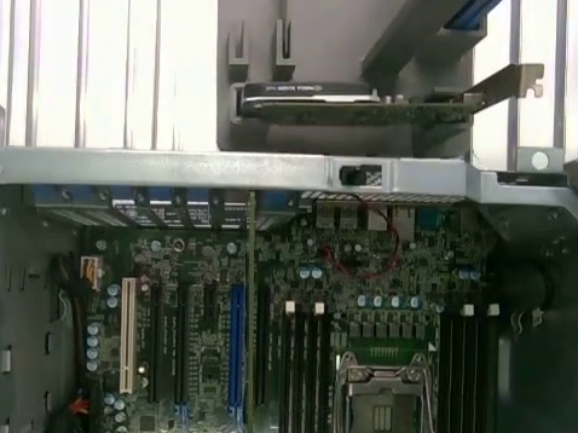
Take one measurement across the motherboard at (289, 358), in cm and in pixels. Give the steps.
True size ~ 31.4 cm
Edge pixels: (86, 353), (492, 363)
Size in pixels = sqrt((492 - 86)**2 + (363 - 353)**2) = 406 px
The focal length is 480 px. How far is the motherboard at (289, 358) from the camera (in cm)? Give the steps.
Distance = focal length * true size / size in pixels = 480 * 31.4 / 406 = 37.1 cm
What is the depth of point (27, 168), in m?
0.216
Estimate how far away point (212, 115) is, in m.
0.386
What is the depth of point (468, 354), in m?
0.370
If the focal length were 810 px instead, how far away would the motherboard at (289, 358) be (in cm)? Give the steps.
Distance = focal length * true size / size in pixels = 810 * 31.4 / 406 = 62.6 cm
